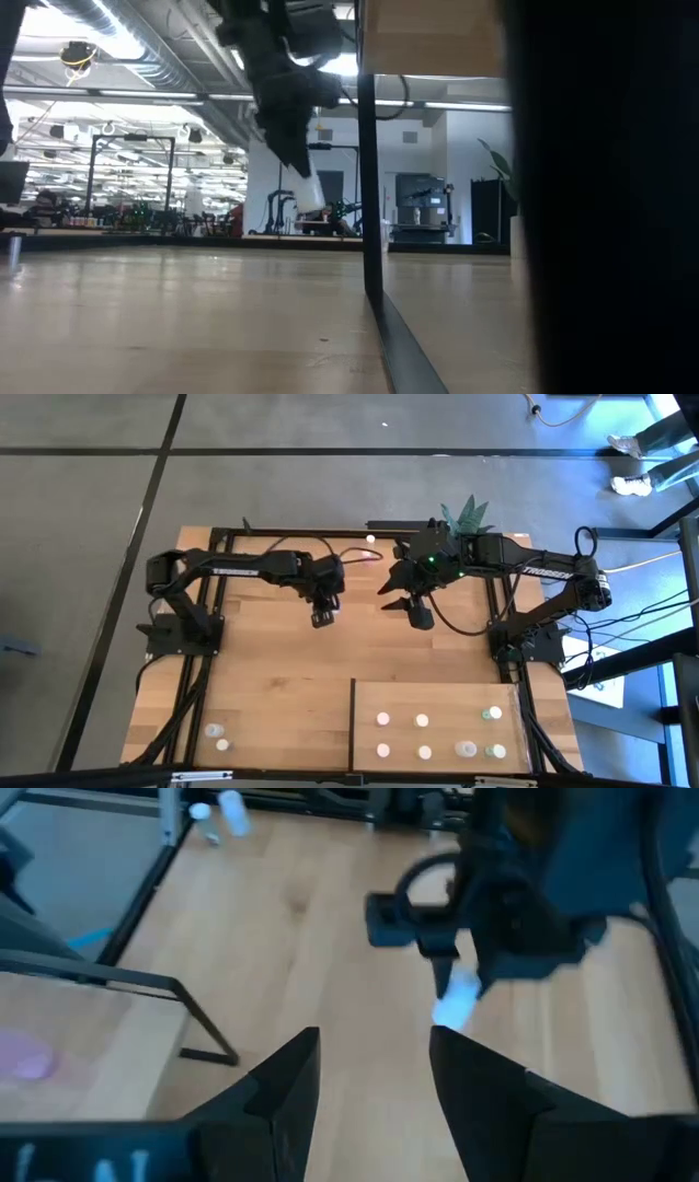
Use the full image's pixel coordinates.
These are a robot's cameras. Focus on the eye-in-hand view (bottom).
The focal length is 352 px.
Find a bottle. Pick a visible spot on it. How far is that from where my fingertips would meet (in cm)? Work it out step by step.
Where the fingertips would meet: pixel (381, 1040), depth ~ 10.9 cm
Bottle: pixel (457, 999), depth ~ 31.1 cm
Ahead = object depth - fingertip depth = 31.1 - 10.9 = 20.2 cm
Right of the fingertips ~ 8.7 cm
Down from the fingertips ~ -0.2 cm
Total distance = sqrt(ahead**2 + right**2 + down**2) = sqrt(20.2**2 + 8.7**2 + (-0.2)**2) = 22.0 cm
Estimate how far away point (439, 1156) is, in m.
0.362
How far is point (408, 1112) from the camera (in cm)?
38.3
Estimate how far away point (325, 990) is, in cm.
45.2
